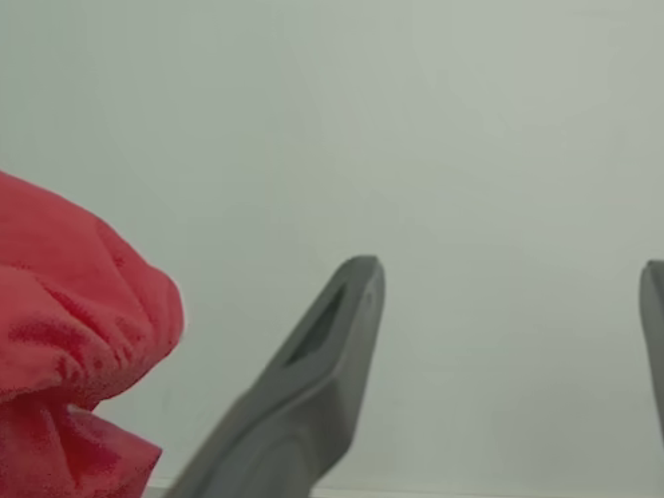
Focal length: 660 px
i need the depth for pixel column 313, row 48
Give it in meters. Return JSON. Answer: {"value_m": 0.657}
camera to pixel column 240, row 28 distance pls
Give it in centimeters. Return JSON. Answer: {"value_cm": 67.9}
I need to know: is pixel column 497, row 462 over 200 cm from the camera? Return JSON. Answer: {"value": false}
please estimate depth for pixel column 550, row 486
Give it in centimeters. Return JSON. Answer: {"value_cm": 72.5}
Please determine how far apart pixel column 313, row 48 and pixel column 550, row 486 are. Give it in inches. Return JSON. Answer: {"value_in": 21.3}
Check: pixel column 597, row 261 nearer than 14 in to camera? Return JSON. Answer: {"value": false}
